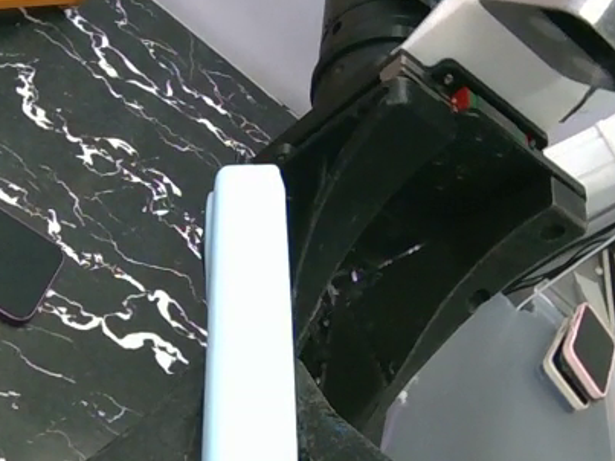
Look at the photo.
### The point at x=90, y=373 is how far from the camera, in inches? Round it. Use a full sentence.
The point at x=90, y=373 appears at a camera distance of 17 in.

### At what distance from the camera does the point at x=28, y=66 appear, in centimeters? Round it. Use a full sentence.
Measured from the camera, the point at x=28, y=66 is 55 cm away.

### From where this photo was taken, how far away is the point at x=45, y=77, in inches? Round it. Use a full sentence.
Relative to the camera, the point at x=45, y=77 sits at a depth of 22 in.

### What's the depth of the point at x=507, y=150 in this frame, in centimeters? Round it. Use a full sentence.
Relative to the camera, the point at x=507, y=150 sits at a depth of 21 cm.

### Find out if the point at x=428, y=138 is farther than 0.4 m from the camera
no

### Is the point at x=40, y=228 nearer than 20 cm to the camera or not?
no

